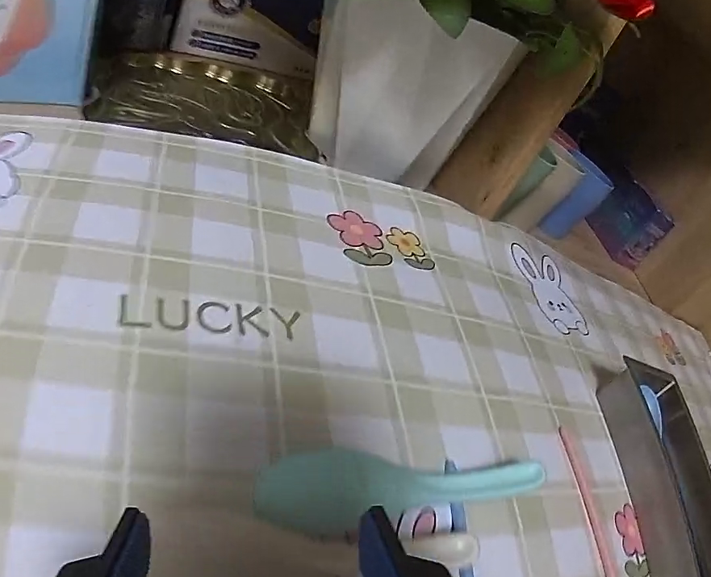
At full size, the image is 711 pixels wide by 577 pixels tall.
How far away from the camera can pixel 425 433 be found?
0.803 ft

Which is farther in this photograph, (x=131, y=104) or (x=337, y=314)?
(x=131, y=104)

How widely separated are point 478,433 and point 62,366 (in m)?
0.215

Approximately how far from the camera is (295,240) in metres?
0.306

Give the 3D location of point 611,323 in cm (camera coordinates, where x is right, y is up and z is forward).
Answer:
(26.8, -2.2, 47.0)

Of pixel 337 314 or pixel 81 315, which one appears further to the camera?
pixel 337 314

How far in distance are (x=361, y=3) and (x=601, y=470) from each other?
1.191ft

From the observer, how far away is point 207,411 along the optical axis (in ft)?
0.646

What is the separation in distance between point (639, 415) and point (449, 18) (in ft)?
0.938

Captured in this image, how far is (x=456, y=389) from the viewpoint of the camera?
0.279 meters

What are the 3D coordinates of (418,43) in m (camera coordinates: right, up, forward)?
(0.052, 0.177, 0.328)

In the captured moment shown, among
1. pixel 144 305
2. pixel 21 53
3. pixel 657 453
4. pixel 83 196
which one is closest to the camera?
pixel 144 305

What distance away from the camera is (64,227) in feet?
0.763

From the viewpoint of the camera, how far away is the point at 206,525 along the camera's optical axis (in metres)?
0.162

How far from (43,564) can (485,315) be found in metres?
0.306

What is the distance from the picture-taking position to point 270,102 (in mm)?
507

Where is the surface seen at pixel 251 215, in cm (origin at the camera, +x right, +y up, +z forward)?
(-6.3, 4.6, 30.5)

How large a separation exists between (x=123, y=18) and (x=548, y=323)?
0.501 meters

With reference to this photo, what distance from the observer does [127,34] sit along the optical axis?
45.2 centimetres

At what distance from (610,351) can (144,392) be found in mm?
408

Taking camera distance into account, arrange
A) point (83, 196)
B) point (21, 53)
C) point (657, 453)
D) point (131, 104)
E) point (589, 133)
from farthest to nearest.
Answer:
point (589, 133) > point (131, 104) > point (21, 53) > point (657, 453) > point (83, 196)

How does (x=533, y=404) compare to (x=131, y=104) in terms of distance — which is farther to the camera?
(x=131, y=104)

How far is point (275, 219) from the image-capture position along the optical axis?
1.027 feet
